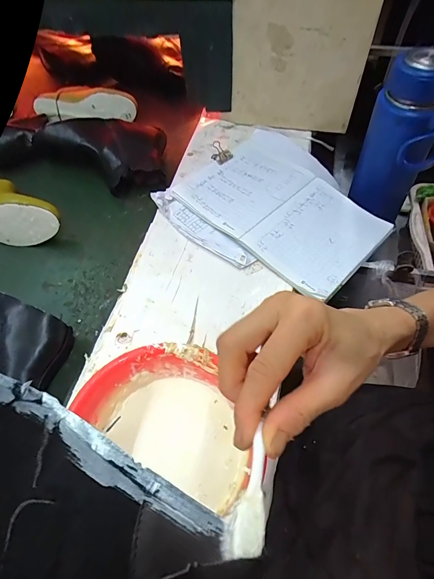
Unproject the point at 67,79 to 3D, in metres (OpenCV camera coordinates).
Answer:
(-0.397, -0.557, 0.912)

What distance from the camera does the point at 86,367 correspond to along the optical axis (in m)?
0.441

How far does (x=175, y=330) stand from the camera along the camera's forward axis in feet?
1.515

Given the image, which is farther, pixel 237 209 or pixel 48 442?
pixel 237 209

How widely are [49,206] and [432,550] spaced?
63.4 centimetres

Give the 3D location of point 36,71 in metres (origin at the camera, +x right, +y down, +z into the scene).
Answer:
(-0.499, -0.603, 0.951)

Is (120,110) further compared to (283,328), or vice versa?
(120,110)

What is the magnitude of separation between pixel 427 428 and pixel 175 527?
12.81 inches

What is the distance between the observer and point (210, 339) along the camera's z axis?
454 mm

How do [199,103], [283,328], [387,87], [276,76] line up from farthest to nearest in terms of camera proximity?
[199,103] → [276,76] → [387,87] → [283,328]

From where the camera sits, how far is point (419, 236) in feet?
1.875

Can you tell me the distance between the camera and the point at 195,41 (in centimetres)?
57.8

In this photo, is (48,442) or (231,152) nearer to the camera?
(48,442)

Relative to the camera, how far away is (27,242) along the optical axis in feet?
1.950

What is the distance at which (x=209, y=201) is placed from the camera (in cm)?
57.2

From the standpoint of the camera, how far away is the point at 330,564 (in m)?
0.376

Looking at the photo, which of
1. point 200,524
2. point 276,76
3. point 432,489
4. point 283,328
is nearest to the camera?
point 200,524

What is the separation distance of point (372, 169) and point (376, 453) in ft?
1.787

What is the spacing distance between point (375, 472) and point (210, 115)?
0.685 meters

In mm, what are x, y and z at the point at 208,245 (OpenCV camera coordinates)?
(-13, -68, 529)

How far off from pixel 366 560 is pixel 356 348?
268 mm

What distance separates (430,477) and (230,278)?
0.318 metres

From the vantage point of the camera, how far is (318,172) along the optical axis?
61.0 cm
